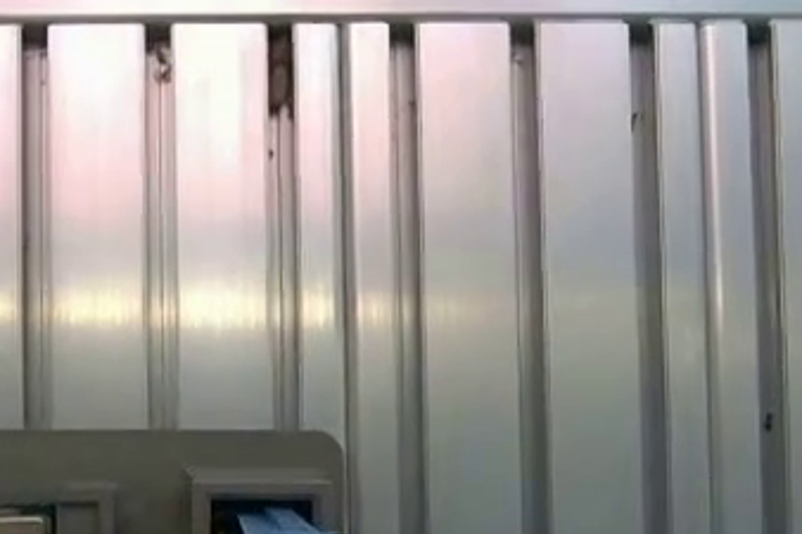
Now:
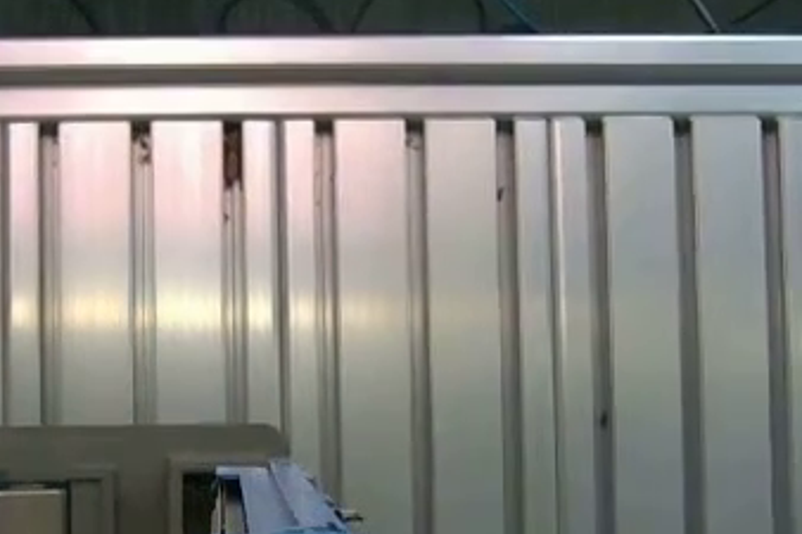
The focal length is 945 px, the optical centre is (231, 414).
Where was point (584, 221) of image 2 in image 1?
[746, 161]
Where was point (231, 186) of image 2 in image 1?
[277, 112]
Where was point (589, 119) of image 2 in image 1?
[752, 24]
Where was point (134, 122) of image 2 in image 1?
[148, 25]
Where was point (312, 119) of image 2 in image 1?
[385, 22]
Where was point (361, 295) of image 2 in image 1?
[452, 259]
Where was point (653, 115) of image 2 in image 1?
out of view
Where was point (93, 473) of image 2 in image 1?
[87, 494]
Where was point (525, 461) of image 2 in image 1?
[670, 479]
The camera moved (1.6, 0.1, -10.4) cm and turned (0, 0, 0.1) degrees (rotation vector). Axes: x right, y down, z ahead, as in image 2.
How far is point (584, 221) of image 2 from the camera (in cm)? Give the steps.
Same point in image 1: (746, 161)
Lens distortion: small
Without the rotation = (746, 161) rotated by (0, 0, -0.1) degrees = (746, 160)
Parallax in x = 746 − 584 = 162 px
Pixels from centre = 746 − 231 = 515 px
Depth = (focal length × move right − pixels from centre × move ahead) ÷ parallax = (945 × 1.6 − 515 × (-10.4)) ÷ 162 = (1512 − (-5356)) ÷ 162 = 6868 ÷ 162 = 42.4 cm
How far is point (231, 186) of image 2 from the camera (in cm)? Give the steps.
Same point in image 1: (277, 112)
Lens distortion: small
Without the rotation = (277, 112) rotated by (0, 0, -0.1) degrees = (276, 112)
Parallax in y = 112 − 186 = -74 px
Pixels from centre = 112 − 414 = -302 px
Depth = (focal length × move down − pixels from centre × move ahead) ÷ parallax = (945 × 0.1 − (-302) × (-10.4)) ÷ (-74) = (94.5 − 3140.8) ÷ (-74) = -3046.3 ÷ (-74) = 41.2 cm
